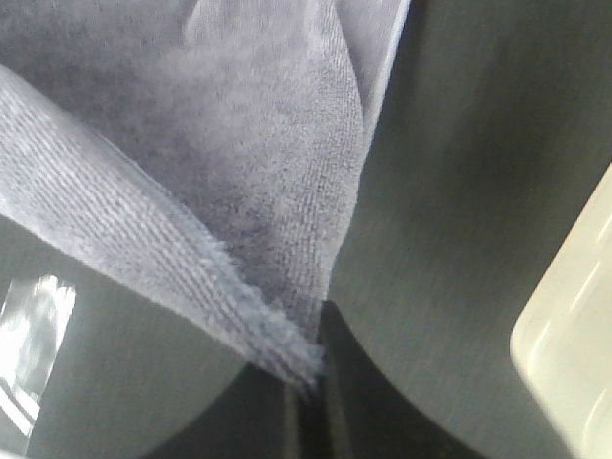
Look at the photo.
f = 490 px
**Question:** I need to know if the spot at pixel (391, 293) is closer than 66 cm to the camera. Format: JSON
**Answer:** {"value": true}

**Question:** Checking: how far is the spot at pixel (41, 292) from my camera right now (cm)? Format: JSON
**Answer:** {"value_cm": 32.2}

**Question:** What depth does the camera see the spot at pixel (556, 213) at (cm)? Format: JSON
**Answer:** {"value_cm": 31.1}

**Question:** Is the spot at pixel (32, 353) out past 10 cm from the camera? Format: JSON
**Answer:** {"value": true}

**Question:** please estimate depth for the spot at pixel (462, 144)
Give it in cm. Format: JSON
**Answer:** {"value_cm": 30.3}

